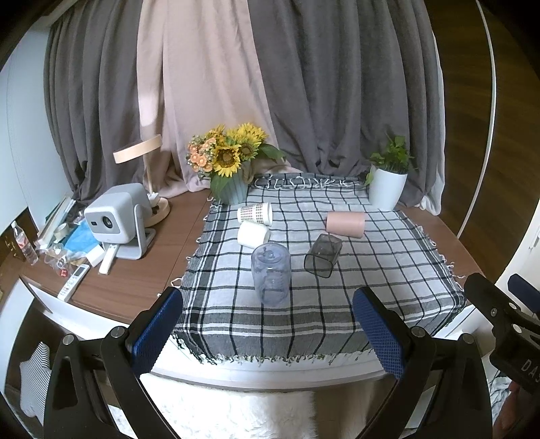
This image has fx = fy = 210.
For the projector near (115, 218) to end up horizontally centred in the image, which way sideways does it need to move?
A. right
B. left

A

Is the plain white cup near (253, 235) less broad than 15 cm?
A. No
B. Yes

B

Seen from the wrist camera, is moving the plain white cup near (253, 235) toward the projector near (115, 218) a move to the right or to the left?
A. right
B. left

B

